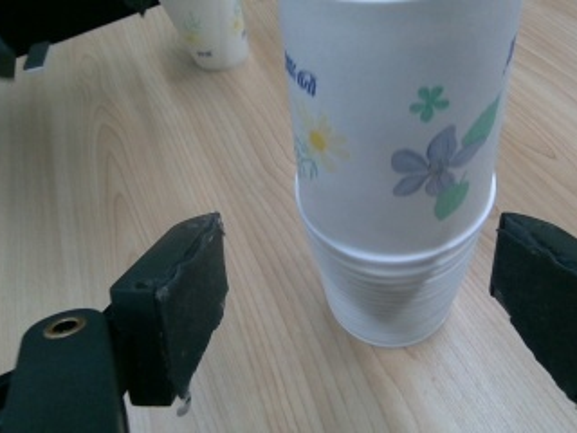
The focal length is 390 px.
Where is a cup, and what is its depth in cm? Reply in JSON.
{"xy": [399, 64], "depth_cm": 7.8}
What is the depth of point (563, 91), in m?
0.30
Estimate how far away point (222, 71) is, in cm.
36.6
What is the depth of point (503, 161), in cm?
27.0
